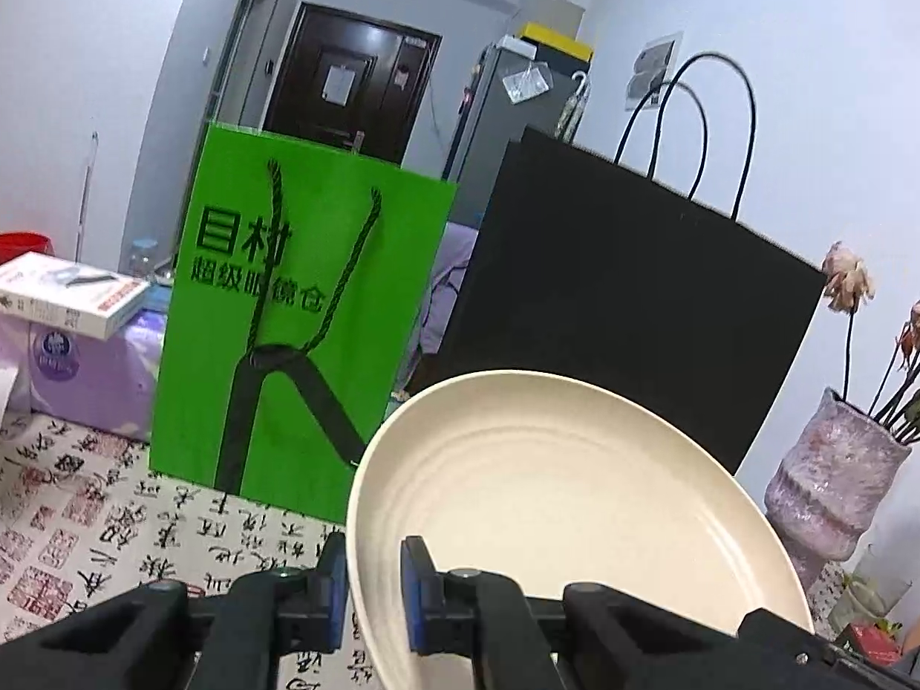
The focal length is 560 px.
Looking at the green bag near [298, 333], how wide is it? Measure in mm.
approx. 177 millimetres
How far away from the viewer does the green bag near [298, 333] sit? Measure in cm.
approx. 39.5 centimetres
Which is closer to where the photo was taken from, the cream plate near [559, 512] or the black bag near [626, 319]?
the cream plate
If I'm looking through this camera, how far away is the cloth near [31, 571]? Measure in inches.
approx. 12.1 inches
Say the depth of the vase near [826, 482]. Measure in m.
approx. 0.439 metres
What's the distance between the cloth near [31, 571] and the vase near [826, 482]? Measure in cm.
approx. 71.5 centimetres
